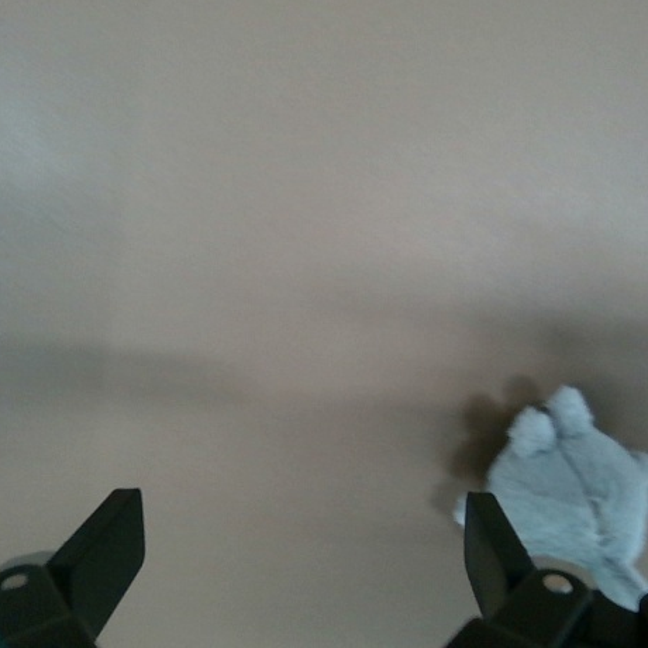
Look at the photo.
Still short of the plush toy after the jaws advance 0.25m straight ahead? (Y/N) N
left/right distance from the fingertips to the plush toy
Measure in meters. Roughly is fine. 0.14m right, more or less.
